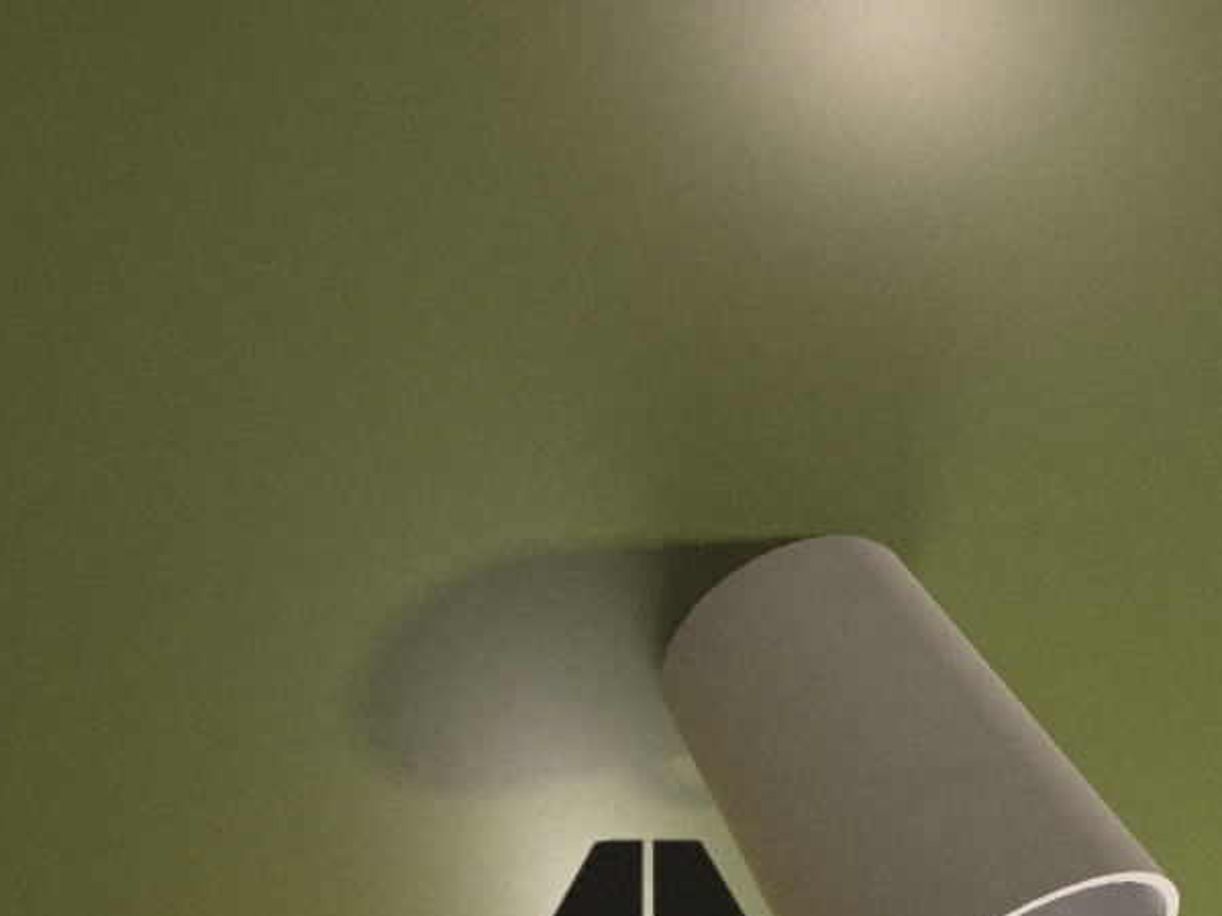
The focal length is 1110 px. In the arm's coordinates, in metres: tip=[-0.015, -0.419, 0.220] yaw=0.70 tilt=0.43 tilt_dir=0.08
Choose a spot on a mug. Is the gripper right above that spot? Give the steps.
Mug: at (898, 784)
Spot straight below the gripper: (347, 170)
Error right in the picture ~ 0.084 m
Error up in the picture ~ -0.122 m
Picture right, in the arm's axes = (cos(yaw), sin(yaw)) = (cos(0.70), sin(0.70)) = (0.765, 0.644)
Picture up, in the arm's axes = (-sin(yaw), cos(yaw)) = (-0.644, 0.765)
Move = error right * picture right + error up * picture up = 0.084 * (0.765, 0.644) + (-0.122) * (-0.644, 0.765) = (0.143, -0.039) m
Target = tip + move = (-0.015, -0.419) + (0.143, -0.039) = (0.128, -0.458) m
Length of the move = sqrt(0.143**2 + (-0.039)**2) = 0.148 m
Lined up (within 0.02 m)? 0.148 >= 0.02, so no
